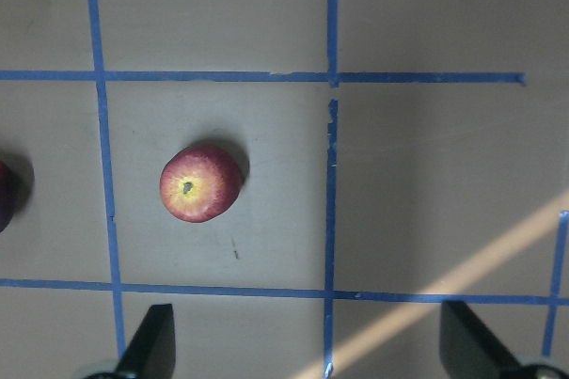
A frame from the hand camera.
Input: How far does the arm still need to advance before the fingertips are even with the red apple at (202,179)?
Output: 25 cm.
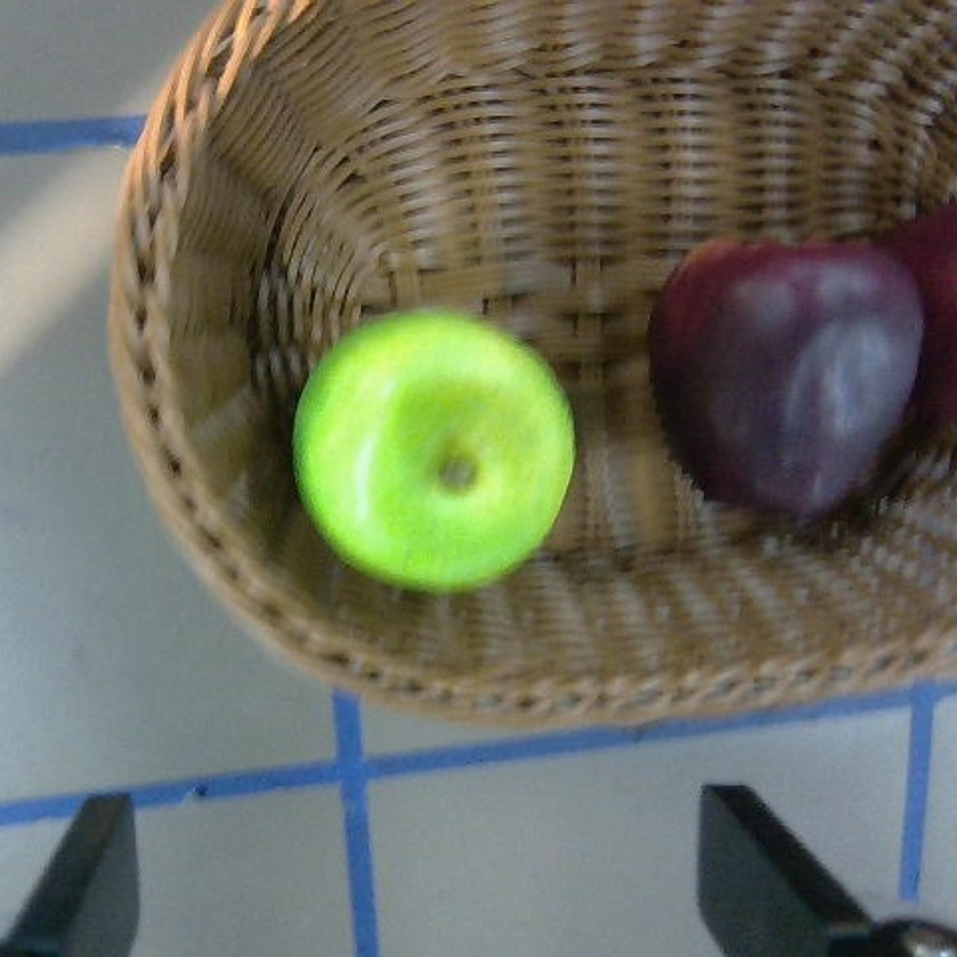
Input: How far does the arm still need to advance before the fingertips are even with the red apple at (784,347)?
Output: 11 cm.
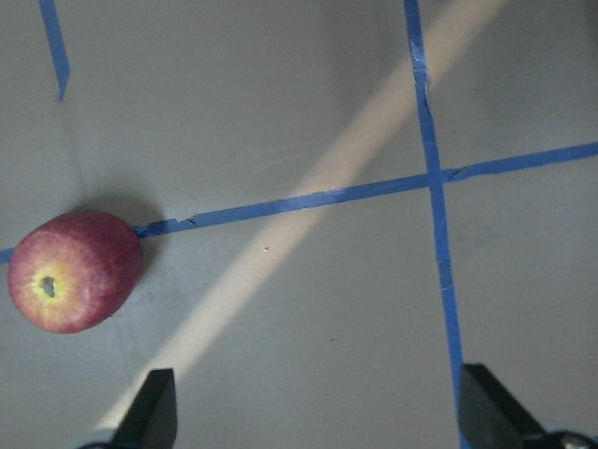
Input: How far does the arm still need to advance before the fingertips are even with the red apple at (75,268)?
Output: 12 cm.
